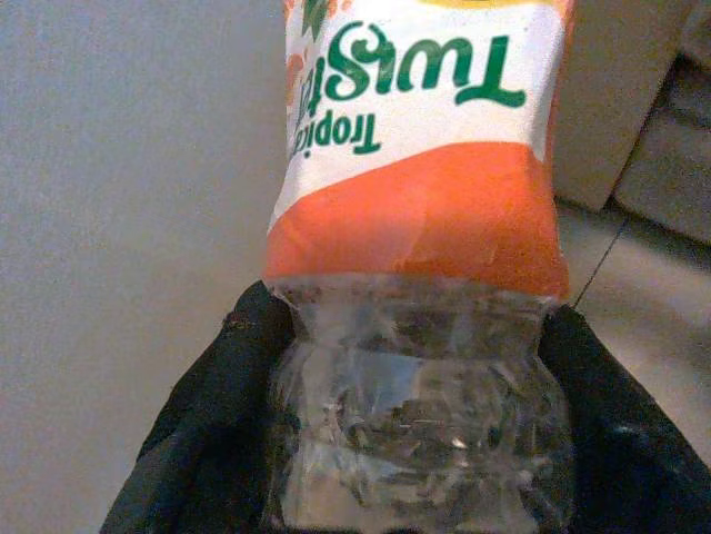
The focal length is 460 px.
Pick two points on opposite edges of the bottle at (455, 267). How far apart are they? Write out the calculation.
Real size ≈ 4.6 cm
Edges: (266, 267), (566, 267)
Size in the image = 566 - 266 = 300 px
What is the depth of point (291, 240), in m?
0.071
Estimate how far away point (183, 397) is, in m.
0.065
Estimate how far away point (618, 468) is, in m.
0.061
